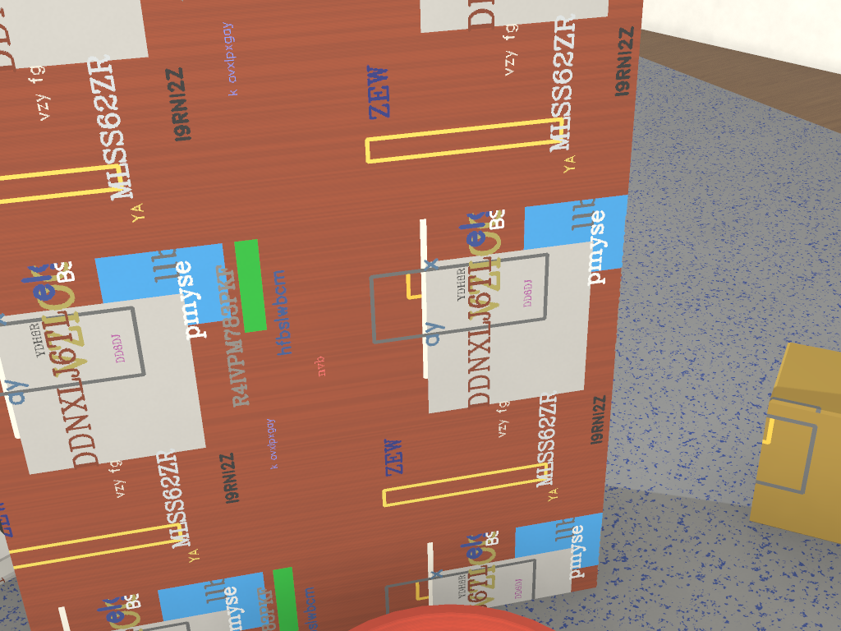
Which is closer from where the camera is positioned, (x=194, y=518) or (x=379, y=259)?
(x=379, y=259)

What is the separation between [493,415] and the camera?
29.3cm

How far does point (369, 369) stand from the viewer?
0.277 metres

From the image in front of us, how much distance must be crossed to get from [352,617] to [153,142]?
15.1 cm

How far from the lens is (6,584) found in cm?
34.1

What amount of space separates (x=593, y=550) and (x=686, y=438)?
0.087 meters

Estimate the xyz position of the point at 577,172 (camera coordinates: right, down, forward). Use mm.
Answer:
(37, -34, 263)

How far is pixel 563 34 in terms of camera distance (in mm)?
245

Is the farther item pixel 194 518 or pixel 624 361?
pixel 624 361

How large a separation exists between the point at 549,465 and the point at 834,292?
9.24 inches

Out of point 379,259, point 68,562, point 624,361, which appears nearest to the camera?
point 379,259

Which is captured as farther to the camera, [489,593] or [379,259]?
[489,593]

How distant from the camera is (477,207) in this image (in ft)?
0.858

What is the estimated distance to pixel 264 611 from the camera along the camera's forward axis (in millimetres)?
309

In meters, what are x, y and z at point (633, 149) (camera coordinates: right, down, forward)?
(0.119, -0.093, 0.628)

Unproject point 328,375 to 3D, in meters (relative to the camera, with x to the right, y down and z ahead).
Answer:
(-0.022, 0.015, 0.275)

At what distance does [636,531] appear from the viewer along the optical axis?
1.167 ft

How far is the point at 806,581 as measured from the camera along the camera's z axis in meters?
0.335

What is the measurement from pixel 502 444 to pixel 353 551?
1.99 inches

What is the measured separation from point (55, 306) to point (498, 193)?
0.104 m

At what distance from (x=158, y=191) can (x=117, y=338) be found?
0.123 ft

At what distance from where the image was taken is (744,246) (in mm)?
523

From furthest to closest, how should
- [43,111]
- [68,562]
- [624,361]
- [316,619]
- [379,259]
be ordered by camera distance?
1. [624,361]
2. [316,619]
3. [68,562]
4. [379,259]
5. [43,111]
